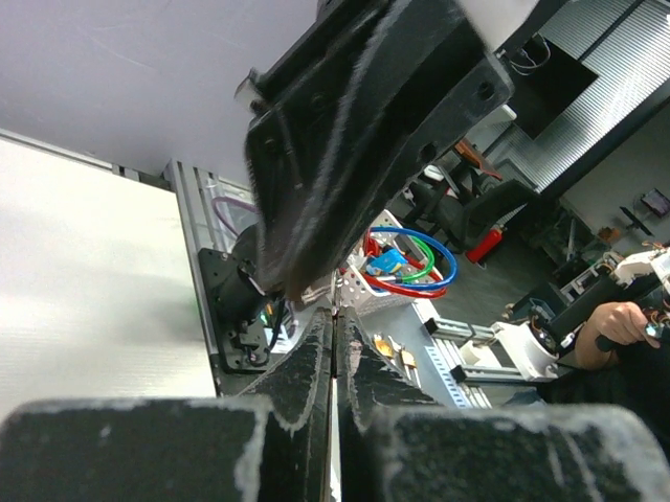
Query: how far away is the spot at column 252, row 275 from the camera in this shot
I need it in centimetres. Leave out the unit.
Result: 54.1
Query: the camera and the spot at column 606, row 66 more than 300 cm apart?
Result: Yes.
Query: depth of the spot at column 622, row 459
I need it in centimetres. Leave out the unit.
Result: 3.1
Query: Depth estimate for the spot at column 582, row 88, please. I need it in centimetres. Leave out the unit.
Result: 395.5
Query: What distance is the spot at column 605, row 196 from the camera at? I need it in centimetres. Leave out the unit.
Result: 430.0
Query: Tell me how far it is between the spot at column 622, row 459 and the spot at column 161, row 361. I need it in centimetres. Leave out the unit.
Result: 51.5
